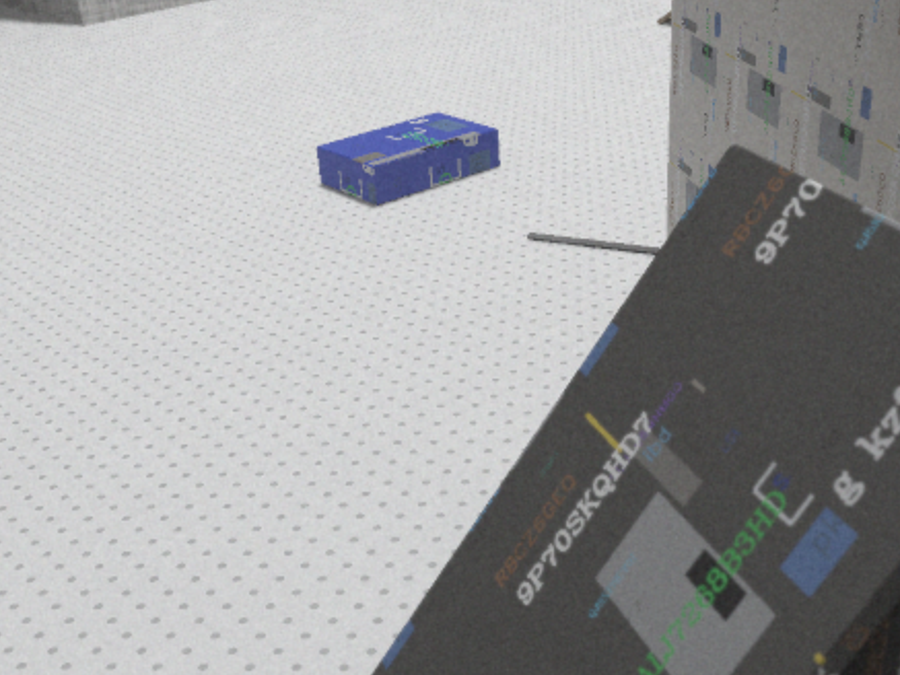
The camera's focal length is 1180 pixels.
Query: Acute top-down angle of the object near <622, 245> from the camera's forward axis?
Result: 61 deg
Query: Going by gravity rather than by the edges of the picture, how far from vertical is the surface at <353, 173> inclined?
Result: 1 deg
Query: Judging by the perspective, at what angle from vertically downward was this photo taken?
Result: 64 deg
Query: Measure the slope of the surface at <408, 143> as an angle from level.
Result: 1 deg
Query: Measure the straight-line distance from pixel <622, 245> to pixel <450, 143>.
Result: 16 cm
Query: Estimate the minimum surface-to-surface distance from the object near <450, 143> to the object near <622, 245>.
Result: 11 cm
